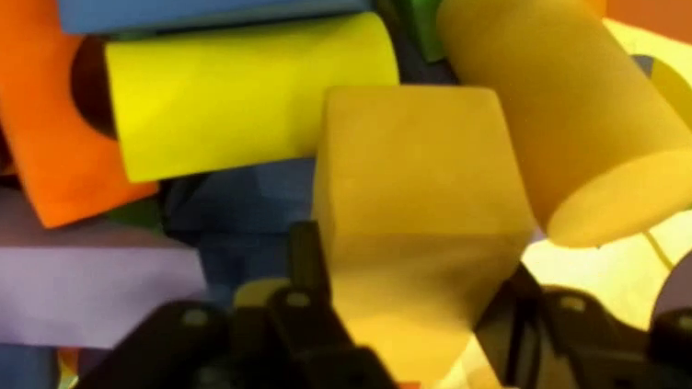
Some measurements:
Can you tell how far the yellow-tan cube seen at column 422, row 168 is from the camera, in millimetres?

Seen from the camera, the yellow-tan cube seen at column 422, row 168 lies at a depth of 137 millimetres.

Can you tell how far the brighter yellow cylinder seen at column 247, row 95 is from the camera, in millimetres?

Seen from the camera, the brighter yellow cylinder seen at column 247, row 95 lies at a depth of 169 millimetres.

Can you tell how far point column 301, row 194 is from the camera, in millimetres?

Seen from the camera, point column 301, row 194 lies at a depth of 202 millimetres.

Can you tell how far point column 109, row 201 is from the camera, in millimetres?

Seen from the camera, point column 109, row 201 lies at a depth of 196 millimetres.

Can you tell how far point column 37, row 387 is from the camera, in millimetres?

Seen from the camera, point column 37, row 387 lies at a depth of 201 millimetres.

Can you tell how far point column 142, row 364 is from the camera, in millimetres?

Seen from the camera, point column 142, row 364 lies at a depth of 102 millimetres.

